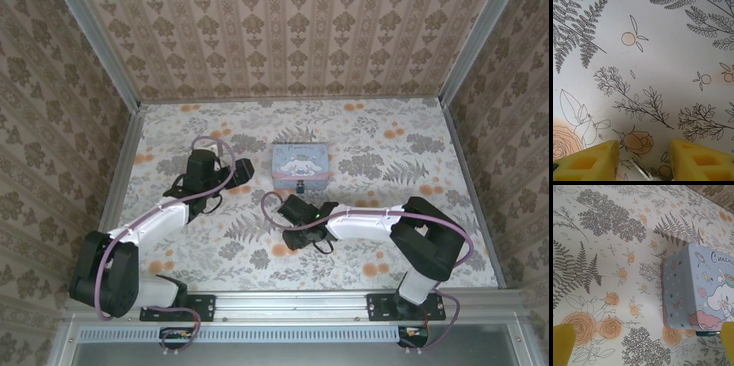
In this image, how far are the gripper's fingertips from the thin metal key at <645, 172>? Roughly is fine.
Answer: 18 mm in a straight line.
